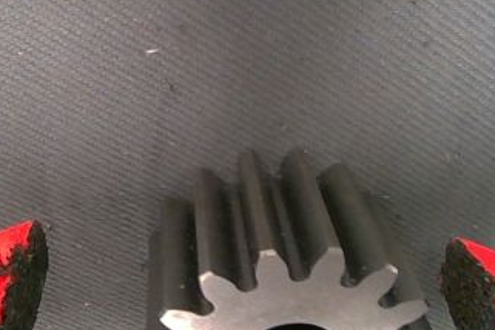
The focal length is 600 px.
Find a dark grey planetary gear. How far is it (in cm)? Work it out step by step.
Pixel: (289, 307)
Edges: (148, 299), (423, 299)
Apparent size = 423 - 148 = 275 px
Real size ≈ 3.8 cm
Depth = focal length × real size / apparent size = 600 × 3.8 / 275 = 8.3 cm
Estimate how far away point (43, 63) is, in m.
0.090
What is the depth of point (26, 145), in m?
0.096
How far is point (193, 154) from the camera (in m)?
0.098
